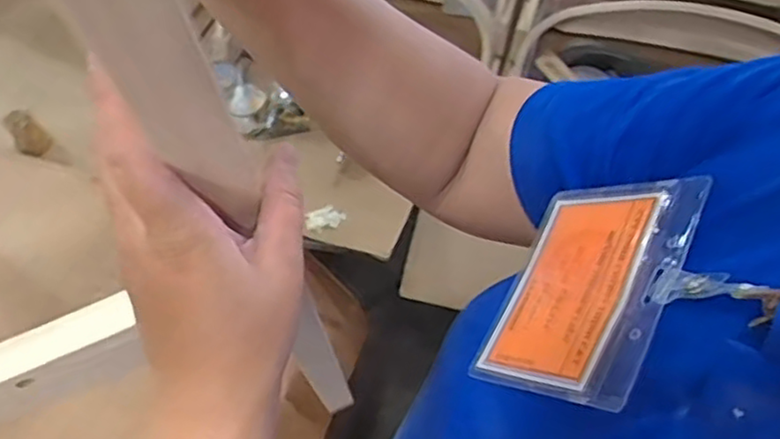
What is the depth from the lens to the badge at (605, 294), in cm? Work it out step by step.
Edge pixels: (674, 179), (574, 403)
True size parallel to the image plane ≈ 10.3 cm
Apparent size = √((674 - 574)² + (403 - 179)²) = 245 px
Focal length ≈ 690 px
Depth = focal length · true size / apparent size = 690 · 10.3 / 245 = 29.0 cm
